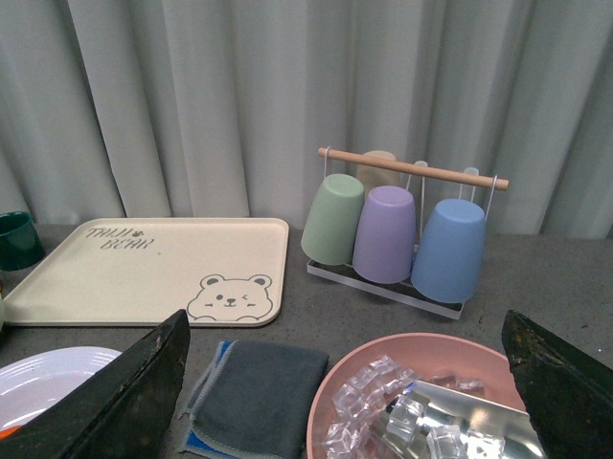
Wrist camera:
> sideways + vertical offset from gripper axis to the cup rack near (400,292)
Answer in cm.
12.0 centimetres right / 26.1 centimetres down
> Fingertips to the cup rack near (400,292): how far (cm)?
about 44.4 centimetres
